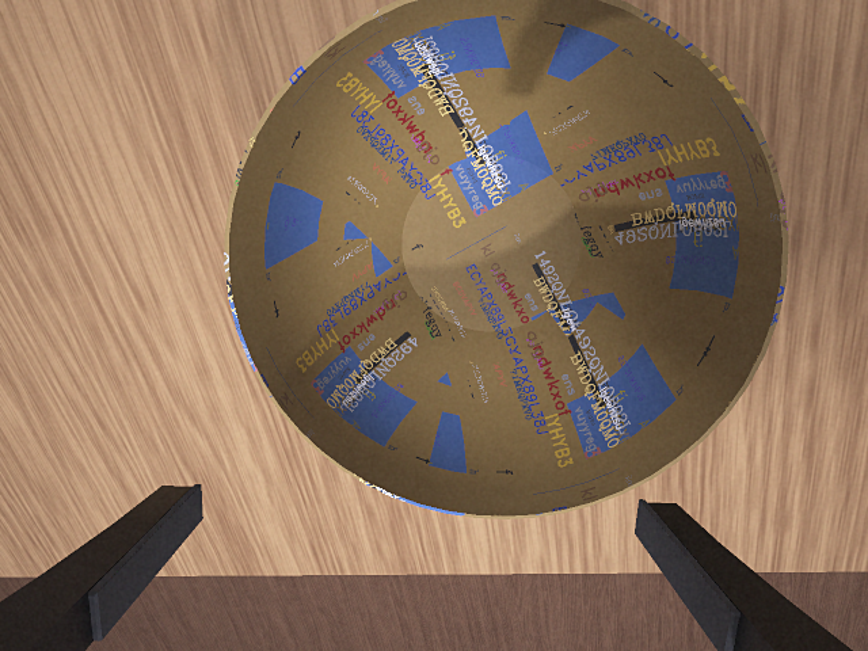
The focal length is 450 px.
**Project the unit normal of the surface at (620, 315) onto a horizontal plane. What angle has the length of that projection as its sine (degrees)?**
53°

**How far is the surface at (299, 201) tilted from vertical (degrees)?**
19°

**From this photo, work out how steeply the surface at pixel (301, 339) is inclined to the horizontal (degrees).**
75°

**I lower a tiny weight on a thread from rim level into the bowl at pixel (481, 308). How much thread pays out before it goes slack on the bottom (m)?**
0.088 metres

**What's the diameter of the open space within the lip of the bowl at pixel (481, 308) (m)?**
0.168 metres

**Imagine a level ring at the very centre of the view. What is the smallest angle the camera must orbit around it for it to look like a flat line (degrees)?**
67°

